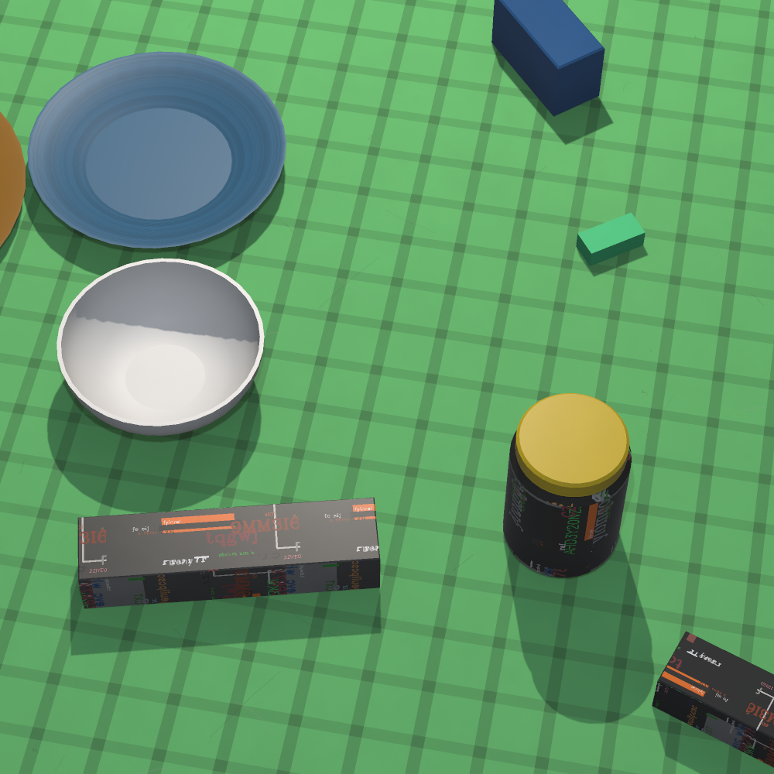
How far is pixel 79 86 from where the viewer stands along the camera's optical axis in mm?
1730

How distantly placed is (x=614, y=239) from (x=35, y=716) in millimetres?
545

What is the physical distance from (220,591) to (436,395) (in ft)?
0.721

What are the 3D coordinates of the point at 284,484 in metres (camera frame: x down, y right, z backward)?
(0.067, -0.070, -1.550)

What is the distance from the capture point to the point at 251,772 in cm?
142.8

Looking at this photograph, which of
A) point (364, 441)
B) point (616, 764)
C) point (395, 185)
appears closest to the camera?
point (616, 764)

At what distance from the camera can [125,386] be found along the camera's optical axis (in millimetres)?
1590

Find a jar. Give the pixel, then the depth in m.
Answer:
(566, 485), 1.416 m

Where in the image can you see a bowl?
[160,346]

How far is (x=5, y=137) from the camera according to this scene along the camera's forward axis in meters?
1.708

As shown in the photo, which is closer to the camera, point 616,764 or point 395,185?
point 616,764

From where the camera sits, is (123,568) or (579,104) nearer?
(123,568)

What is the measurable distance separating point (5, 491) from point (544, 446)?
38.0 cm

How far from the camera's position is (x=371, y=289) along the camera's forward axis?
1.646 m

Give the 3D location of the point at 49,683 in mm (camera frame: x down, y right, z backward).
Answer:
(192, -218, -1462)

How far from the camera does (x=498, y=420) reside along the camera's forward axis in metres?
1.581

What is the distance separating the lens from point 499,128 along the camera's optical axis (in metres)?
1.735

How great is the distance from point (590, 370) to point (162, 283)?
31.1cm

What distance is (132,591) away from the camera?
1.480 metres
